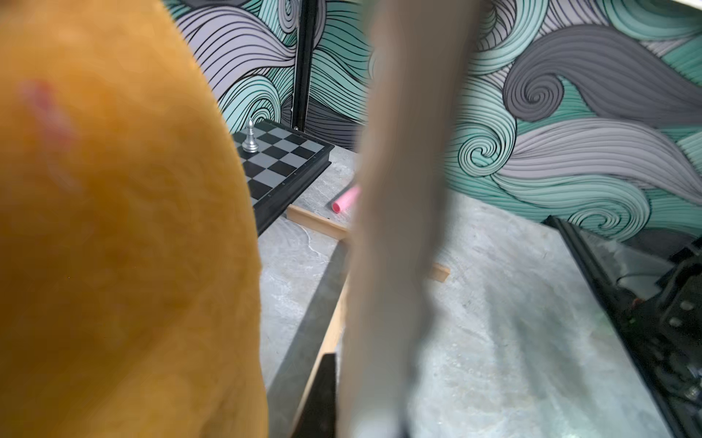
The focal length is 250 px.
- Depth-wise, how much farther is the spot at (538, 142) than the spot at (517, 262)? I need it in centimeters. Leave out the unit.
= 11.2
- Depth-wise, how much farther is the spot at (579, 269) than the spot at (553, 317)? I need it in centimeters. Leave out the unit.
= 11.2
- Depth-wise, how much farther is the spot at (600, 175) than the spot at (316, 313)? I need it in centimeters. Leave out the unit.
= 27.0
